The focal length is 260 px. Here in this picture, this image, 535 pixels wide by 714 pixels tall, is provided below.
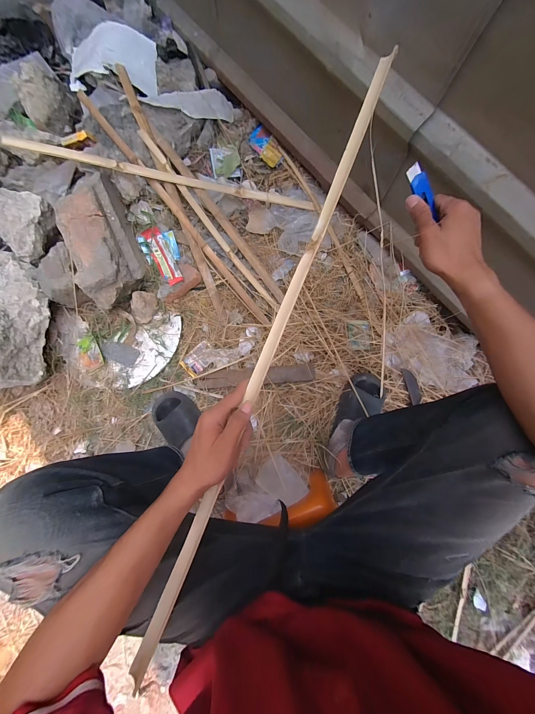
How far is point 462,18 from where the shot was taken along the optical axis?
400 mm

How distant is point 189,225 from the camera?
766mm

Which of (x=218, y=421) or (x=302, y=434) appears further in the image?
(x=302, y=434)

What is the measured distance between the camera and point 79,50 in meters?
0.786

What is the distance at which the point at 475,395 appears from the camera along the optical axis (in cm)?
37.5

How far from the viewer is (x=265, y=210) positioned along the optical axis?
79.8 centimetres

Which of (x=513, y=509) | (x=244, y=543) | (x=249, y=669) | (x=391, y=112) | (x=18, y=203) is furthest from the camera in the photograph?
(x=18, y=203)

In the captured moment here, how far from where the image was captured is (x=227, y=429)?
31.7cm

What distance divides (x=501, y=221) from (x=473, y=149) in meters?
0.157

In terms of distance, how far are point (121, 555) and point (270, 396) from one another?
535 millimetres

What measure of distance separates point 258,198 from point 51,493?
0.873 m

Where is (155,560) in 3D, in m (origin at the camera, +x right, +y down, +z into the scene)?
(-0.133, 0.242, 0.304)

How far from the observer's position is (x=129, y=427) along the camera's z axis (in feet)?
2.532

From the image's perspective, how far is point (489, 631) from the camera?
69.2 centimetres

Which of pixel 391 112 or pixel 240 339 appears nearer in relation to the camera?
pixel 391 112

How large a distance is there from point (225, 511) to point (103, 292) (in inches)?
27.77

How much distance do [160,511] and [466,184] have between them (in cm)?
79.5

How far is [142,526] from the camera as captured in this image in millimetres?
294

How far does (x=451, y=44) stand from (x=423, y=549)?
809 mm

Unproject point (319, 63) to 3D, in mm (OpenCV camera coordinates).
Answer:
(120, -673, 586)

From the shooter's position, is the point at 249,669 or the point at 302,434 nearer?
the point at 249,669

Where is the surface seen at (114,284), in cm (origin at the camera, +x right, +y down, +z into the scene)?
(-40.8, -19.3, 68.0)

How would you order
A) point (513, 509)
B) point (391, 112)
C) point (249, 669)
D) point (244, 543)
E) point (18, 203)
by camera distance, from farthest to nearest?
point (18, 203) > point (391, 112) > point (244, 543) > point (513, 509) > point (249, 669)
